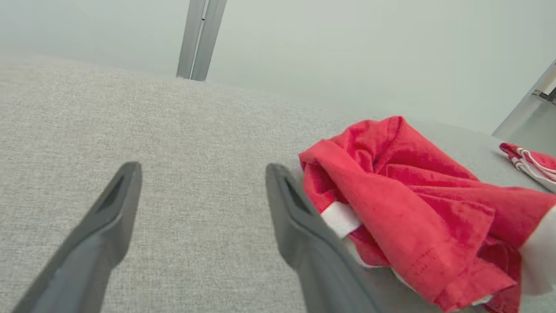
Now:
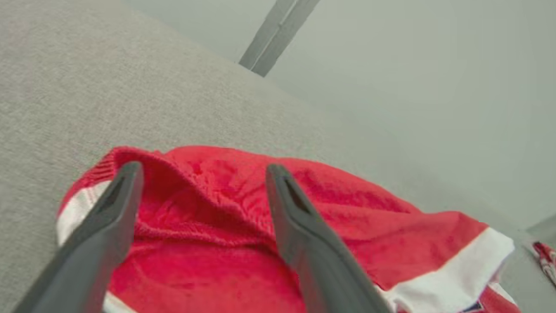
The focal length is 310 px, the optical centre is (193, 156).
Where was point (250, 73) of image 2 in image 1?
[182, 81]
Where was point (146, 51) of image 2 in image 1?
[66, 99]
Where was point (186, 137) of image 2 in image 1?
hidden
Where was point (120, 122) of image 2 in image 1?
[51, 183]
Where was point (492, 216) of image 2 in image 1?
[456, 134]
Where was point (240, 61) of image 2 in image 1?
[177, 69]
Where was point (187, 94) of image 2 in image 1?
[118, 128]
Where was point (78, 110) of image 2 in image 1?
[4, 187]
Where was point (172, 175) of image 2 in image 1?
hidden
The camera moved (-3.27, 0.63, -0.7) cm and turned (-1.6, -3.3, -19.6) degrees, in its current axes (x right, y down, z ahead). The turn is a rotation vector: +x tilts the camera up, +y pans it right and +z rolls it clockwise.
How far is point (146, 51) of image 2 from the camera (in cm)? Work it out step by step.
Match in image 1: (66, 99)
Lens distortion: small
With the camera's turn undone = (66, 99) rotated by (1.6, 3.3, 19.6) degrees = (113, 55)
Parallax in x = 113 - 146 = -33 px
Pixels from centre = 113 - 193 = -80 px
Depth = (focal length * move right - pixels from centre * move ahead) / parallax = (310 * (-3.27) - (-80) * (-0.7)) / (-33) = (-1013.7 - 56) / (-33) = -1069.7 / (-33) = 32.4 cm
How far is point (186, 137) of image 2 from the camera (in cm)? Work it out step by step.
Match in image 1: hidden, so can't triangulate
Depth by eye ~ 24.9 cm
